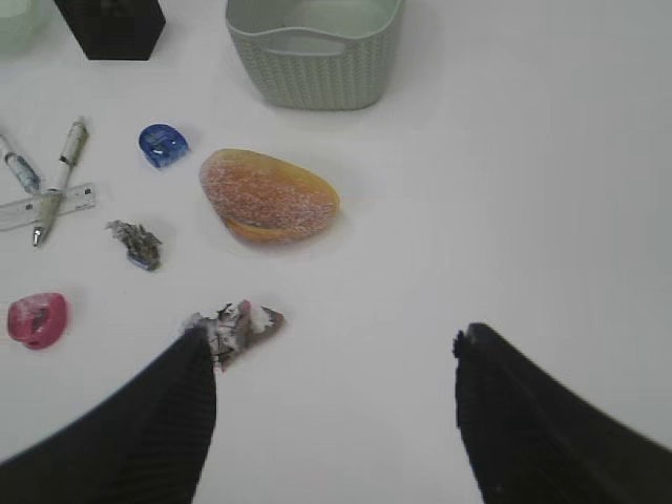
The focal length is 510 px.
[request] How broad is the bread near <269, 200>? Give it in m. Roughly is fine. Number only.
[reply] 0.07
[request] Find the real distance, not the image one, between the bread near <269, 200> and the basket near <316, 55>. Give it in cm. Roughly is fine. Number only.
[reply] 14
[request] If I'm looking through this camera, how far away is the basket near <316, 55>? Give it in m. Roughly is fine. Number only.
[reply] 0.42
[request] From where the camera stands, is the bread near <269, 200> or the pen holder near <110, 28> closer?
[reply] bread
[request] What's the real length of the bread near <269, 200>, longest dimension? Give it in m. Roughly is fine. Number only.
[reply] 0.10
